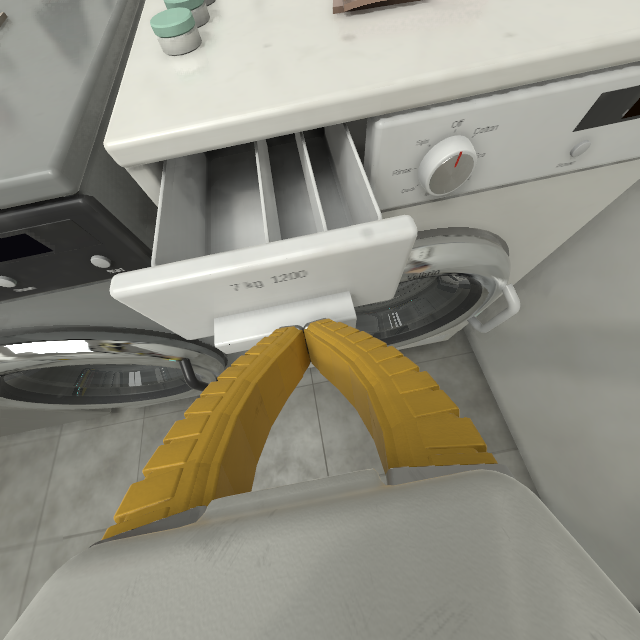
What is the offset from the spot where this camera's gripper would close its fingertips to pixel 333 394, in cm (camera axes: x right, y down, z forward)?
(5.9, 26.1, 75.2)

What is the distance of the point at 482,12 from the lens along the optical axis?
0.220 meters

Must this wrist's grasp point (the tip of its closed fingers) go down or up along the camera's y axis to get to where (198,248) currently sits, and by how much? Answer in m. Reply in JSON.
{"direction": "up", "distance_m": 0.091}

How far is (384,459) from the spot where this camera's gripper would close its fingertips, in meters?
0.098

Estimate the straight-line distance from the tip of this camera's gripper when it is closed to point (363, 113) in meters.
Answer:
0.192

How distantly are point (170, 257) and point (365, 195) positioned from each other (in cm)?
16.9

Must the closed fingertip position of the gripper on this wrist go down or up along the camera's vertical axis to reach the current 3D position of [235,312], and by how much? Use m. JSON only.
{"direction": "up", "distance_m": 0.022}

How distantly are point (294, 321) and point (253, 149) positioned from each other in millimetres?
287

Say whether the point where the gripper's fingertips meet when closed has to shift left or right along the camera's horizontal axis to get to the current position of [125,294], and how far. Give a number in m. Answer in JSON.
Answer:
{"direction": "left", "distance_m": 0.121}

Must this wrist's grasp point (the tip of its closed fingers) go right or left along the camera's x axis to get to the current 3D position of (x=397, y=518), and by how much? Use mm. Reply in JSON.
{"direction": "right", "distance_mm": 21}

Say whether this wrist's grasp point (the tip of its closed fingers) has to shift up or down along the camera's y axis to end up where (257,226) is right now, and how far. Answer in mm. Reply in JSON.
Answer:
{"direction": "up", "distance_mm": 124}

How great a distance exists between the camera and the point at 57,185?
191 mm

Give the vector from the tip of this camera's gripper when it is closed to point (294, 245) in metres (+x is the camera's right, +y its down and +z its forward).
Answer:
(-0.008, -0.065, -0.002)

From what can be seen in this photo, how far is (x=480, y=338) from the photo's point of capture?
879 mm

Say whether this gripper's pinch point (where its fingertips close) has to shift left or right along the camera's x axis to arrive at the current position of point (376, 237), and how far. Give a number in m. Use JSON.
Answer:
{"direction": "right", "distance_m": 0.046}

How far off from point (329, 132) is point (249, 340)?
0.278 meters

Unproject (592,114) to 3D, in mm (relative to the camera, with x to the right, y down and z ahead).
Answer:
(259, -195, 235)

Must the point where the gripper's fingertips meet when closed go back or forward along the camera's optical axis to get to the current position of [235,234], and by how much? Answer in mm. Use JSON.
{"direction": "forward", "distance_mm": 119}

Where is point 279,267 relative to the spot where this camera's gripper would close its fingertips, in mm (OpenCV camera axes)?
(-19, -51, 0)

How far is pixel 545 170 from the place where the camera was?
28.7cm
